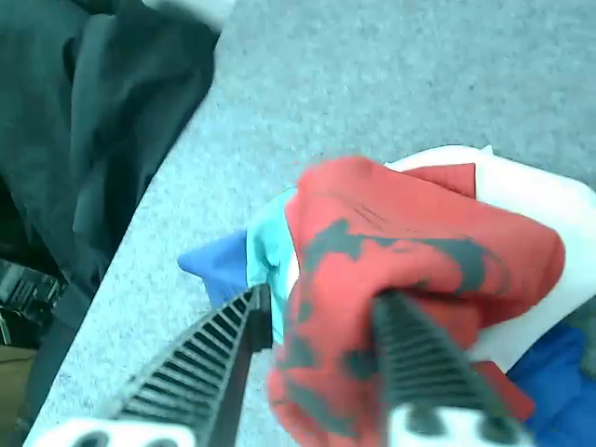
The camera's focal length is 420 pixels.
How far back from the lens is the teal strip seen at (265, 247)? 13.1 in
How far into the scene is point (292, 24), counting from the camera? 19.5 in
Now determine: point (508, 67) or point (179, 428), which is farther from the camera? point (508, 67)
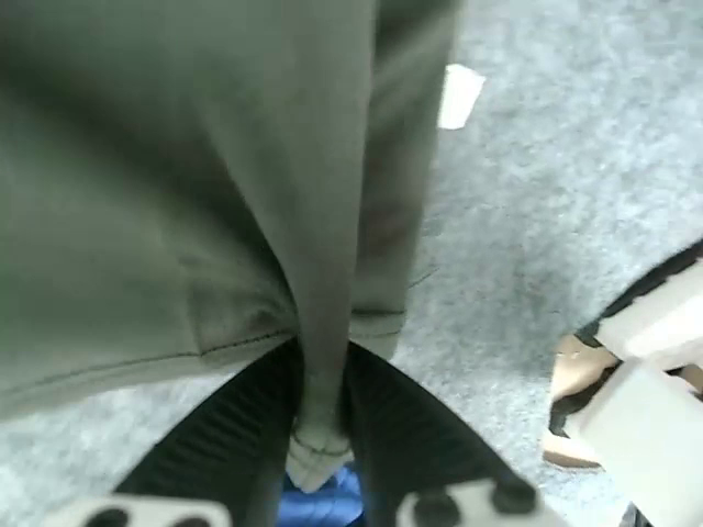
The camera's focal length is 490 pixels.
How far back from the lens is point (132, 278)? 5.1 in
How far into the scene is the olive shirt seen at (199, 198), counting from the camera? 4.9 in
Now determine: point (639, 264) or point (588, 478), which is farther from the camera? point (588, 478)
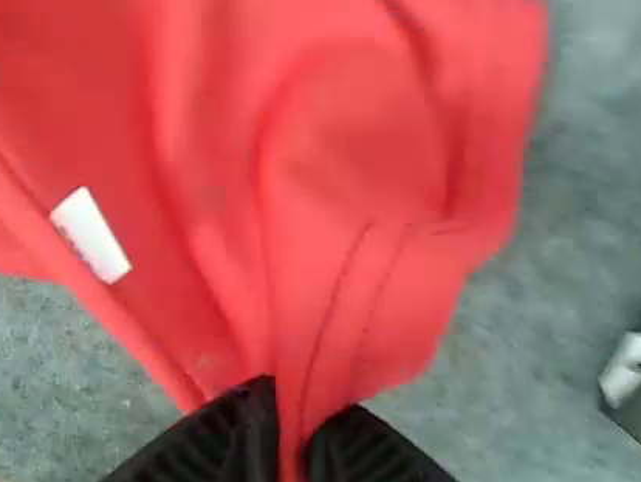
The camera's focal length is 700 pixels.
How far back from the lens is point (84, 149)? 6.6 in
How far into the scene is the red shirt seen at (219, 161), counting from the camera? 7.0 in
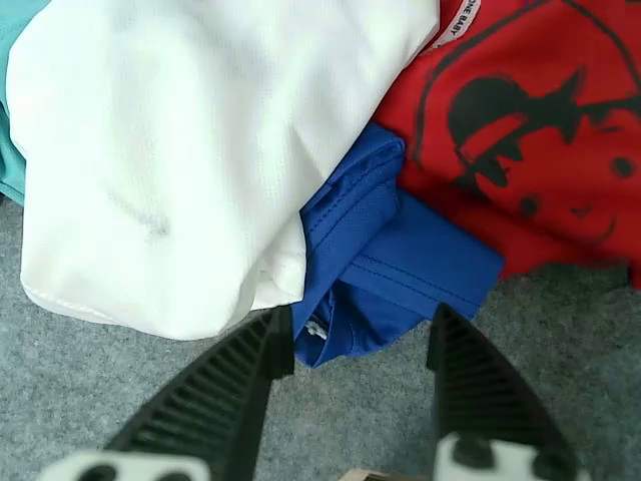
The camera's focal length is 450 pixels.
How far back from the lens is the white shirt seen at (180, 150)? 7.2 in
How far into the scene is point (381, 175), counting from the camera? 8.4 in
